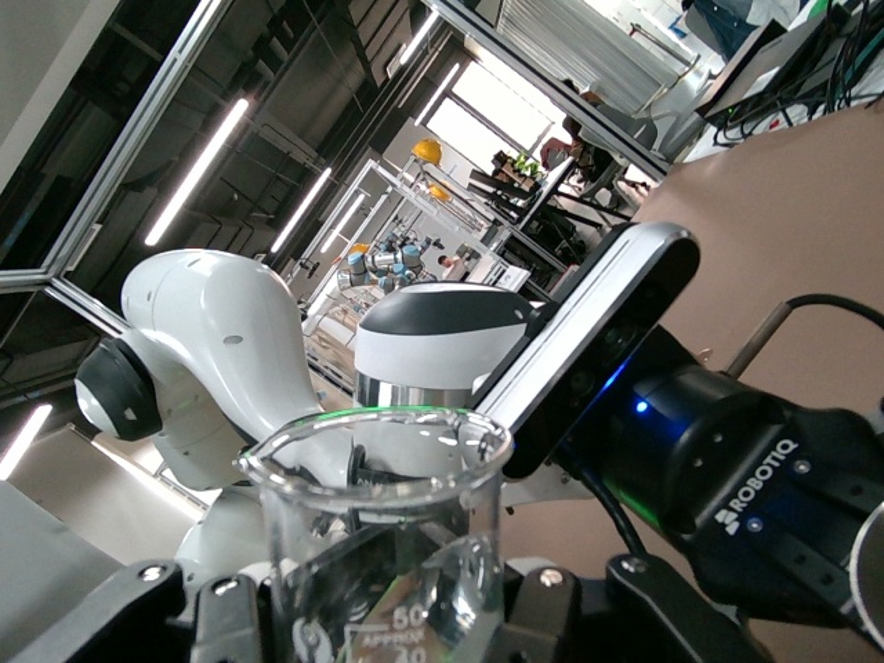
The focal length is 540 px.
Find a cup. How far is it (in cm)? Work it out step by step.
Pixel: (381, 496)
Opposite edges: (268, 534), (497, 534)
Span in the image = 497 - 268 = 229 px
Actual span: about 4.6 cm
Depth = focal length * actual span / span in the image = 540 * 4.6 / 229 = 10.8 cm
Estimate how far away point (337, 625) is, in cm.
9.0
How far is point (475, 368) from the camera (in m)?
0.29
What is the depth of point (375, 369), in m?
0.32
